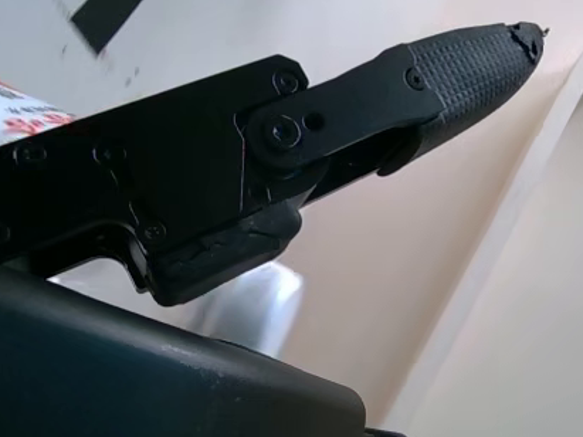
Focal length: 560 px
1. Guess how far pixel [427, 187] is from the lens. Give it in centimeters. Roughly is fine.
Depth: 98 cm.
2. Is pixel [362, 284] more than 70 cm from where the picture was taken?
Yes
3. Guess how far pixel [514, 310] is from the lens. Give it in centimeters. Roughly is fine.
Somewhere near 91 cm.
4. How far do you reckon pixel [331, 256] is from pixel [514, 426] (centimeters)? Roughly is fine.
Roughly 42 cm.
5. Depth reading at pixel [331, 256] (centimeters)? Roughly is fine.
I'd estimate 99 cm.
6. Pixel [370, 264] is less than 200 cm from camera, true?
Yes
